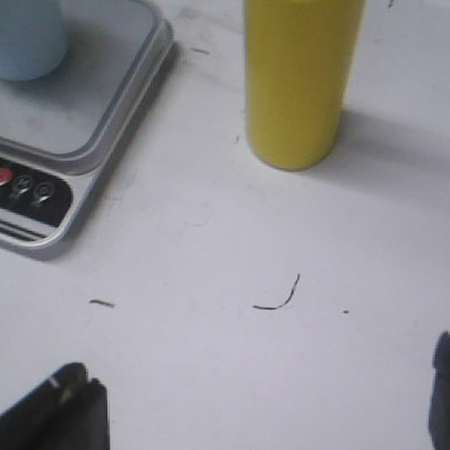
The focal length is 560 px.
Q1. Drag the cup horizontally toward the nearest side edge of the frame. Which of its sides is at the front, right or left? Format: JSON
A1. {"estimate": "left"}

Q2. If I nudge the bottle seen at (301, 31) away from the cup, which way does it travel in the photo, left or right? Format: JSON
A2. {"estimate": "right"}

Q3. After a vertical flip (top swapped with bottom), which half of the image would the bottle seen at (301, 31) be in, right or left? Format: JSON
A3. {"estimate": "right"}

